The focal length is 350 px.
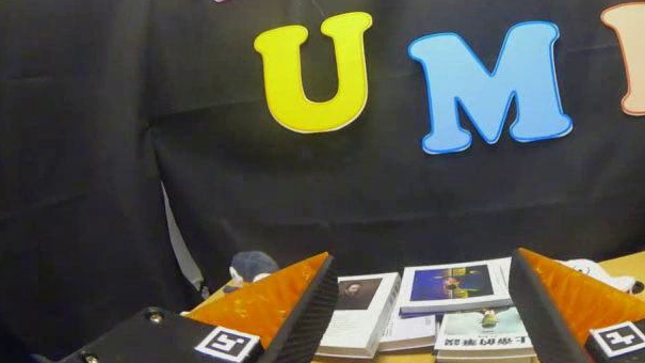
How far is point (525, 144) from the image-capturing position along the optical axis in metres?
0.693

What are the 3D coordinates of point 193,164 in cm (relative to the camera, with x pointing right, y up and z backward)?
(-45.1, 4.6, -116.1)

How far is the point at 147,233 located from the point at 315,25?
1000 millimetres

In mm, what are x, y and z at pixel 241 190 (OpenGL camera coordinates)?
(-256, -39, -1083)

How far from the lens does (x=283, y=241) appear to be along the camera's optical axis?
1.053 metres

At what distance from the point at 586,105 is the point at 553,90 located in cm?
9.1

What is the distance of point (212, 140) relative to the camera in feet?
3.607

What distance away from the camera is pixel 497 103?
2.299ft

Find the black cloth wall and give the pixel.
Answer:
(51,148)

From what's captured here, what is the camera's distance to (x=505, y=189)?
0.736m

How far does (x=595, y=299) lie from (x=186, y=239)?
1399 millimetres

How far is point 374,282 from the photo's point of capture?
723 millimetres

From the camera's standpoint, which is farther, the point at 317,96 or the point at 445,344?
the point at 317,96

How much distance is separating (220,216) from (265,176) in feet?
0.873

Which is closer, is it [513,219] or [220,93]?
[513,219]

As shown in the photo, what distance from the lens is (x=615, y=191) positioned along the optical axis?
0.613 m

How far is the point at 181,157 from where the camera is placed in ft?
3.879

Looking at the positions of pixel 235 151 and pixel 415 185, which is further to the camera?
pixel 235 151
